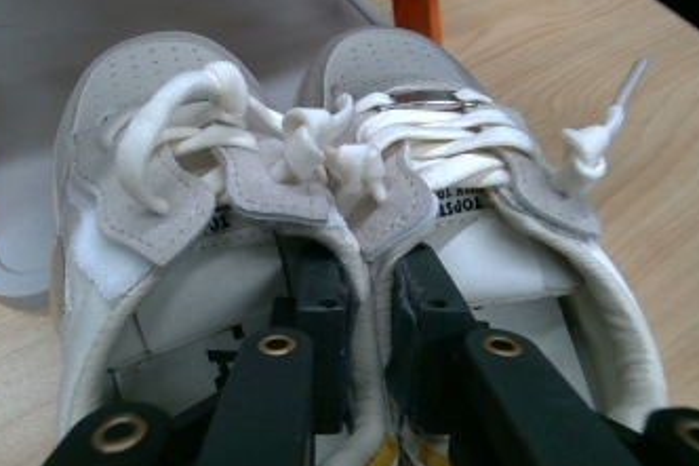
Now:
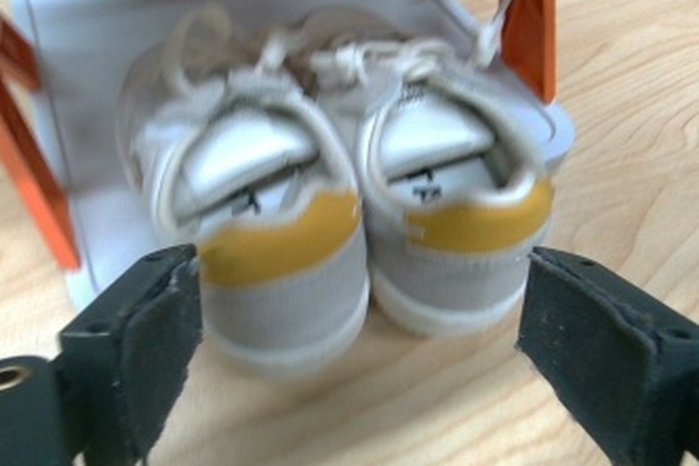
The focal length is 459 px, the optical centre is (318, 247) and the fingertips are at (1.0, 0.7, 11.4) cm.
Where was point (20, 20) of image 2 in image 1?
out of view
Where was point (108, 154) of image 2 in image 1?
[8, 131]
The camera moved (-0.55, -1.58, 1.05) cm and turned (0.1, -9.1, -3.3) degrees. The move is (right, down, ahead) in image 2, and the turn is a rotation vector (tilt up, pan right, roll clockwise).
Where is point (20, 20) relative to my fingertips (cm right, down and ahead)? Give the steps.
Match in image 1: out of view, so can't triangulate
Estimated depth ≈ 25.6 cm
Right of the camera ≈ -16.9 cm
Down from the camera ≈ -12.8 cm
Offset = (right, down, depth) - fingertips = (-16.9, -12.8, 25.6) - (1.0, 0.7, 11.4) = (-17.9, -13.5, 14.2) cm
Between the fingers? no
